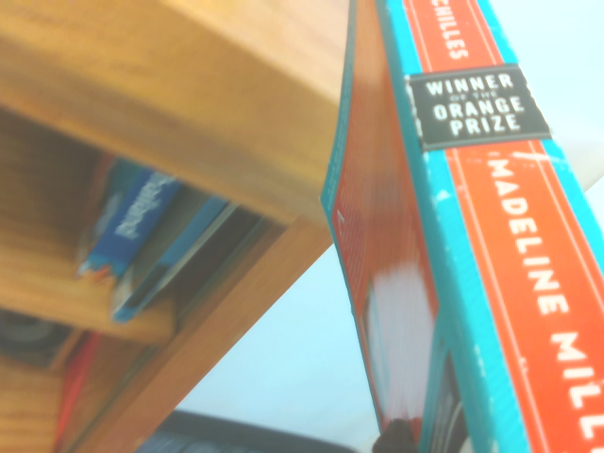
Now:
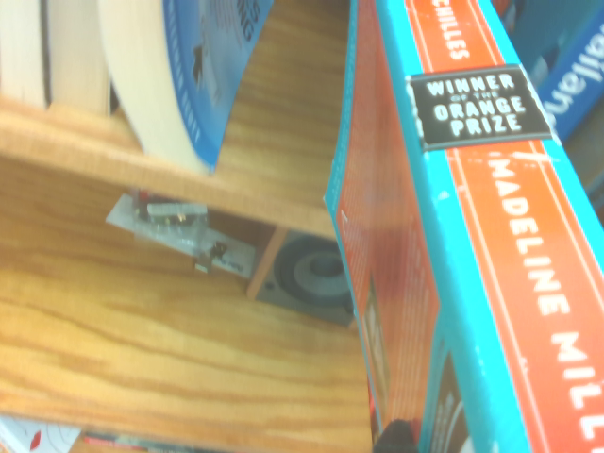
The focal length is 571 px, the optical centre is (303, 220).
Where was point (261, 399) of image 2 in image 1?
out of view
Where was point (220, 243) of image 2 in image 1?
out of view
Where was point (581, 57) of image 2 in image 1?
[138, 197]
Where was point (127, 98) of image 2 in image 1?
out of view
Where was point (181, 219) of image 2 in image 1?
out of view
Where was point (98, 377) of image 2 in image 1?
out of view
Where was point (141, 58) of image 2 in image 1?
out of view
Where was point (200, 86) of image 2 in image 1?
out of view
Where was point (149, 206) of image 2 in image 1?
out of view
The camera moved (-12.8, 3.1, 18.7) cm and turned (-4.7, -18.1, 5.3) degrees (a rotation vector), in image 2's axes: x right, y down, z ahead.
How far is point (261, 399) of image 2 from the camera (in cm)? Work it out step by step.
Match in image 1: out of view, so can't triangulate
Depth ≈ 60.4 cm
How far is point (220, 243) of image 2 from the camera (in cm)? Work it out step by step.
Match in image 1: out of view, so can't triangulate
Depth ≈ 71.8 cm
